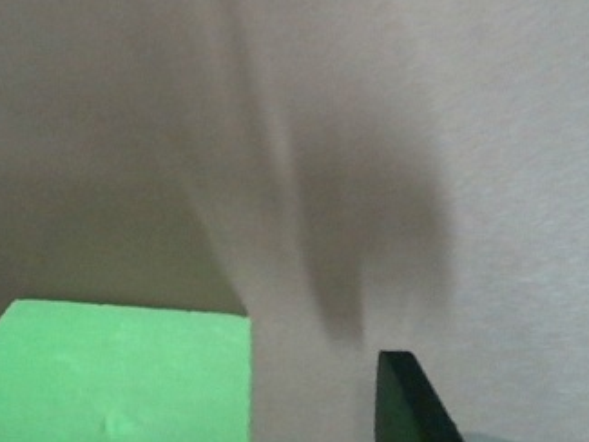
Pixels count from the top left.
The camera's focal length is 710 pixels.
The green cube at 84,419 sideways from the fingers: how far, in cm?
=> 1.4 left
